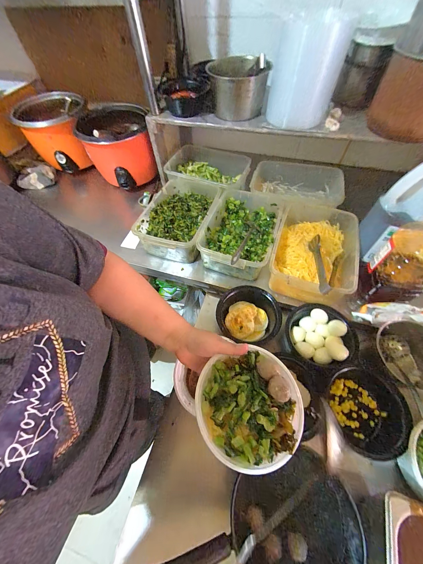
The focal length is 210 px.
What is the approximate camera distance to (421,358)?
49.9cm

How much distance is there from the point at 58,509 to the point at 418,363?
27.83 inches

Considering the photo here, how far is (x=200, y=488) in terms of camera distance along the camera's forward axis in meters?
0.567

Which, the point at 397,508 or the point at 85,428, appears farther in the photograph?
the point at 397,508

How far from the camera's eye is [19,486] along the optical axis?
0.162 metres

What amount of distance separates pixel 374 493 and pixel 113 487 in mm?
529

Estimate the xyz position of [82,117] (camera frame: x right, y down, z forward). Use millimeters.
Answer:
(-482, -615, 777)

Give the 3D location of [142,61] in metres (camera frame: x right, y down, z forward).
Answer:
(-0.201, -0.645, 0.611)

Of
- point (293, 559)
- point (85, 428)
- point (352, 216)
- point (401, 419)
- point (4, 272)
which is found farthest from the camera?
point (352, 216)

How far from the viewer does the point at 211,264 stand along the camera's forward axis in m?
0.627

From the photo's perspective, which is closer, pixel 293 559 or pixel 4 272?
pixel 4 272

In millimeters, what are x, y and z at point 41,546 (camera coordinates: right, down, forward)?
(-140, 218, 172)

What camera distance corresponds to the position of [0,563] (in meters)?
0.147

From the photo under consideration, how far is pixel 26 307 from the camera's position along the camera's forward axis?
19.0 centimetres

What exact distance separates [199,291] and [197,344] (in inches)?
32.61

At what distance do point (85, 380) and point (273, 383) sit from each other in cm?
24.7

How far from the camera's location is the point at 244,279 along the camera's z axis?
632 millimetres

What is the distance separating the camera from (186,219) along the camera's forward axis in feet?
2.285

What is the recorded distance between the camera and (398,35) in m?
0.464

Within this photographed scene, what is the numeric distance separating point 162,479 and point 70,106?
1281 millimetres

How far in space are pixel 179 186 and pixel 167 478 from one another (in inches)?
36.70

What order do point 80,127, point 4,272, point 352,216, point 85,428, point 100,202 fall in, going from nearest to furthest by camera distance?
1. point 4,272
2. point 85,428
3. point 352,216
4. point 80,127
5. point 100,202
